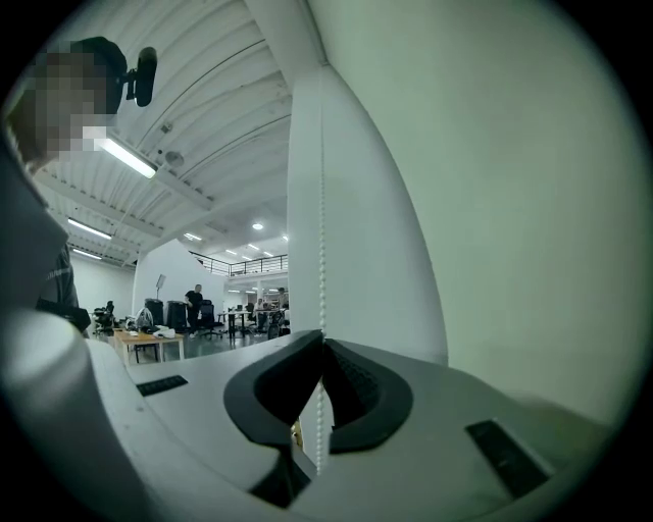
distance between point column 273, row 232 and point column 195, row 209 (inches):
71.1
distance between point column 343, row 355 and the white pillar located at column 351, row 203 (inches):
8.9
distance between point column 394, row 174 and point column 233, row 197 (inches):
92.5
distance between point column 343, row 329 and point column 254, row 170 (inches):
82.4
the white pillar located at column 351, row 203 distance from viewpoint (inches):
9.7
